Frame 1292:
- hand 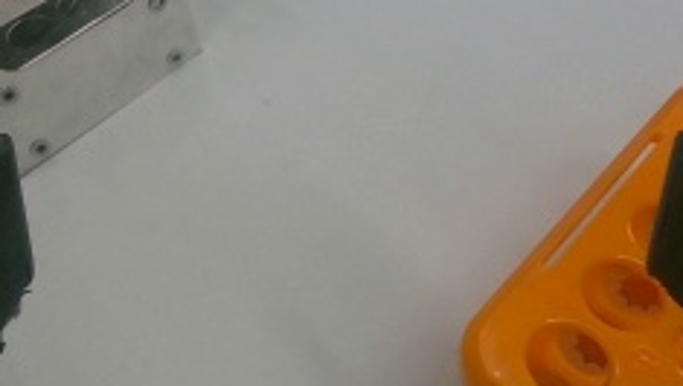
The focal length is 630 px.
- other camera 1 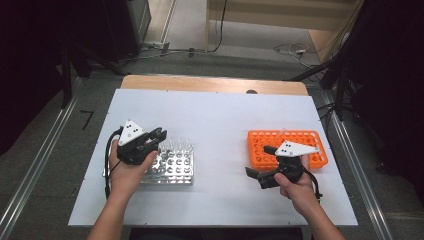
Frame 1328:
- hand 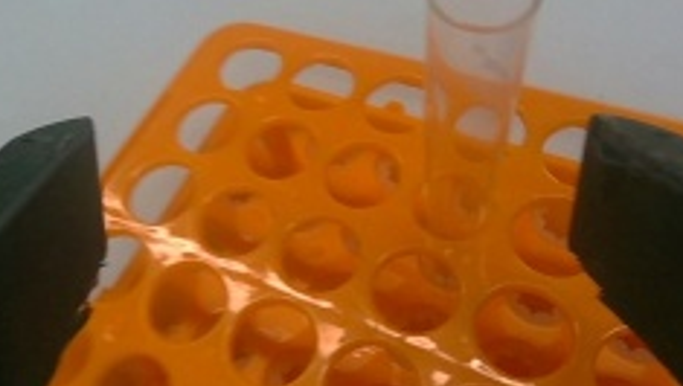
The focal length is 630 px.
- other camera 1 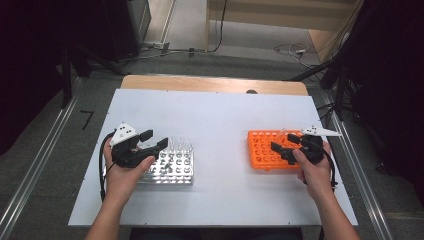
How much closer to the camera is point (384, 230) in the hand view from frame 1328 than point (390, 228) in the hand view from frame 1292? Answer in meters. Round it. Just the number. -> 0.08
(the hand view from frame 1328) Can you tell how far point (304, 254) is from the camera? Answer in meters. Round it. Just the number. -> 0.14
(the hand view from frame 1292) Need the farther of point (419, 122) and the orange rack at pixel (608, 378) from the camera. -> point (419, 122)
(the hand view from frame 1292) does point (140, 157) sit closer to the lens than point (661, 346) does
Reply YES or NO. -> NO
